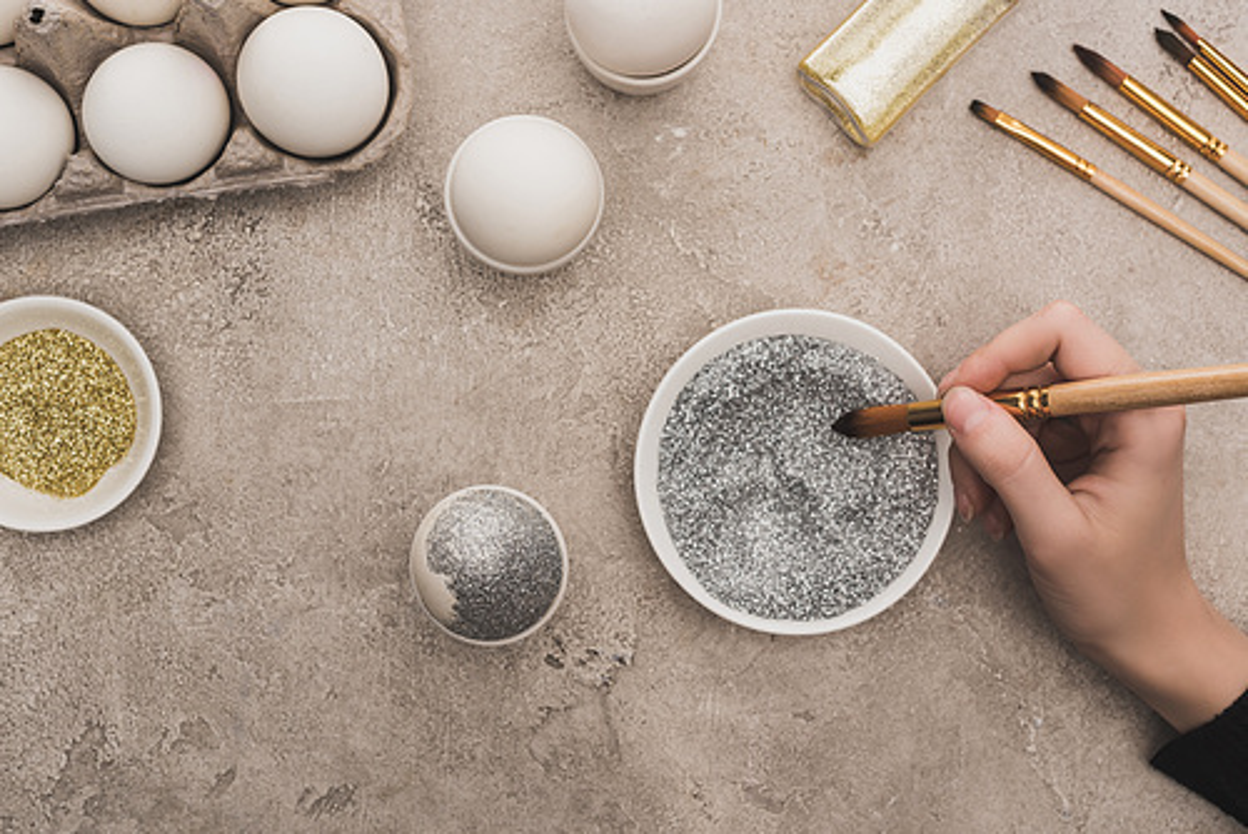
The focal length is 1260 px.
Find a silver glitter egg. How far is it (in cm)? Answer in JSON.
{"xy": [487, 565], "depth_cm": 35.5}
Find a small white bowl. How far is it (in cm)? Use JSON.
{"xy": [747, 335], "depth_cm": 37.8}
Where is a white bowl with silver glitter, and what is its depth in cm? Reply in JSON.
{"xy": [789, 475], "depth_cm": 38.0}
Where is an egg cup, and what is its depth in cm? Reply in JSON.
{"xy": [443, 588], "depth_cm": 35.9}
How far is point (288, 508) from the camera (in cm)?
39.4
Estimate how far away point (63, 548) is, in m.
0.392
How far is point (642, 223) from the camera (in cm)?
39.8
